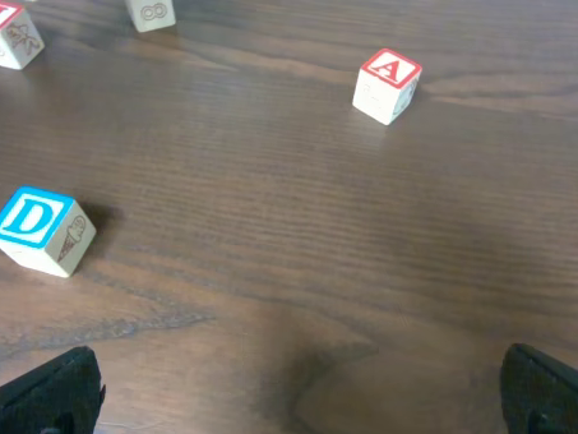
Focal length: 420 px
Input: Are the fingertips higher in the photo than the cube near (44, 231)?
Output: No
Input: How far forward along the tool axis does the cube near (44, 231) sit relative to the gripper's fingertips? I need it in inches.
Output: 3.9 in
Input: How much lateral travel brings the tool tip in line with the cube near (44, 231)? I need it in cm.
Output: Left 11.5 cm
